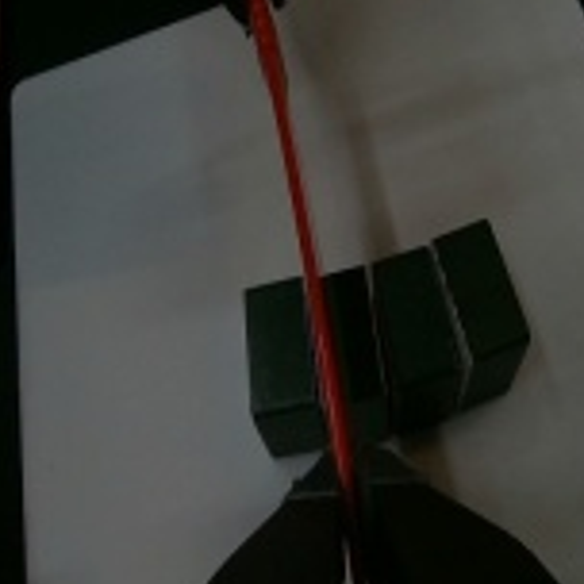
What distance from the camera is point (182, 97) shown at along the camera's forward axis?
0.26m

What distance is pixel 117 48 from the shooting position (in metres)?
0.28

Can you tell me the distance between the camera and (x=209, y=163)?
0.804 feet

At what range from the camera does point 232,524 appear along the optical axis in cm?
18.4

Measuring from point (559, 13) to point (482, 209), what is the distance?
8.0 centimetres

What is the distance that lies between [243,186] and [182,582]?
11.4 centimetres

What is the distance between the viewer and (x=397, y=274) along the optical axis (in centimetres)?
17.5

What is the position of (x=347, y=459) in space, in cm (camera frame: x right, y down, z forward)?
(1.2, 2.6, 12.0)

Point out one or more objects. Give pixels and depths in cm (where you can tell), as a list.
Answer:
- roll [397, 336]: 16.7 cm
- knife [293, 182]

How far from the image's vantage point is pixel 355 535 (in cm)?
11.7

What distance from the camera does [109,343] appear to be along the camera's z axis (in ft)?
0.72

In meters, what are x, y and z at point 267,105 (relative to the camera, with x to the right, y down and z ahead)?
(-0.010, -0.057, 0.251)

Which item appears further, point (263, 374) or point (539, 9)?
point (539, 9)

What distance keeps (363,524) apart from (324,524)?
1.8cm

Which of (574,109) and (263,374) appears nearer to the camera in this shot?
(263,374)

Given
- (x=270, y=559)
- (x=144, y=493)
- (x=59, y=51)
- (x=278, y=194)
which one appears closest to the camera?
(x=270, y=559)

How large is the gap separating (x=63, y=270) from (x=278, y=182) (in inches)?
3.46

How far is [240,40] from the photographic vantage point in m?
0.27
